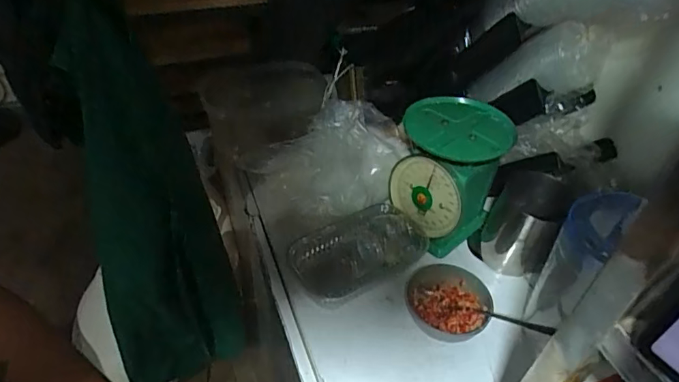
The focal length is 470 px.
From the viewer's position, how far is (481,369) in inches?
24.40

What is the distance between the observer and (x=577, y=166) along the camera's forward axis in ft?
2.390

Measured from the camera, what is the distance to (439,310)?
2.115 ft

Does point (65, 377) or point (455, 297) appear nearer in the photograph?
point (65, 377)

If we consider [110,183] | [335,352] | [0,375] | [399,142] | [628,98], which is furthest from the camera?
[399,142]

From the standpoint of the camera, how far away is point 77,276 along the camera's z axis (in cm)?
84.2

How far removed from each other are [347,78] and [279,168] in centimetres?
22.6

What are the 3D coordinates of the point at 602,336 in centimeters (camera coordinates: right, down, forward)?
(19.1, 10.6, 33.9)

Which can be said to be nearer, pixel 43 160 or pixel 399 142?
pixel 43 160

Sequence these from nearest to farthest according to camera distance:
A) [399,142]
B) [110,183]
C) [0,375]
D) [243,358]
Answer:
[0,375], [110,183], [399,142], [243,358]

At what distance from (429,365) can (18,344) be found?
466 millimetres

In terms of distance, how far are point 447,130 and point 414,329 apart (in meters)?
0.295

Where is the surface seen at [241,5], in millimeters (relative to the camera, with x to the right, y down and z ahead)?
(-225, -426, 1073)

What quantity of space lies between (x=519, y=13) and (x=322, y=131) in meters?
0.376

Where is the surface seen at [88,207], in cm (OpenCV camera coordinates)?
(-43.9, 2.9, 81.6)

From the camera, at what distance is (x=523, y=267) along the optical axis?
0.743m

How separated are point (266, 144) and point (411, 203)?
298mm

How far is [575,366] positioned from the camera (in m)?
0.376

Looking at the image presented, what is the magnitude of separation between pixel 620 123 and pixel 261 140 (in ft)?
2.029

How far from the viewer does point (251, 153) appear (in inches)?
36.05

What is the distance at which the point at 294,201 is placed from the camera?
2.673ft

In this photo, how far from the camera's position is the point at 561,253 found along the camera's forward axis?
0.586 m
